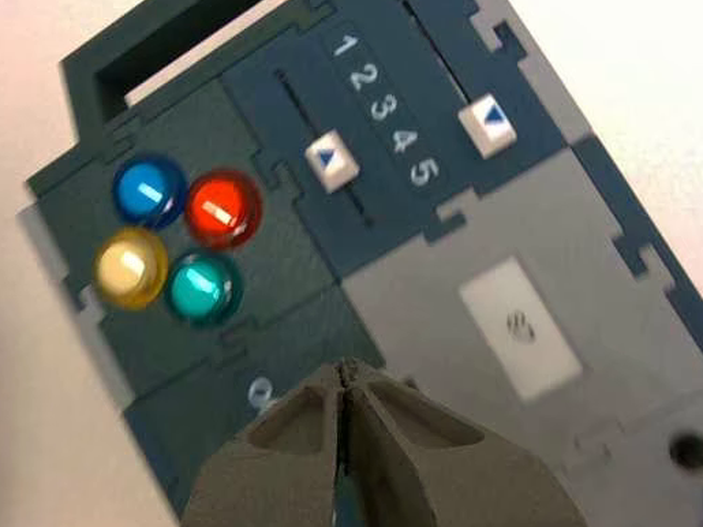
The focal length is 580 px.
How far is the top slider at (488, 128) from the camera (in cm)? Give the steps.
Real size ≈ 2.0 cm
Opposite edges: (472, 102), (502, 150)
Apparent size = √((502 − 472)² + (150 − 102)²) = 57 px
Distance = focal length × real size ÷ apparent size = 580 × 2.0 ÷ 57 = 20.4 cm
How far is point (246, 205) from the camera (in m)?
0.231
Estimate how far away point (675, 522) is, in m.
0.206
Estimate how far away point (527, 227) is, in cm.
21.7
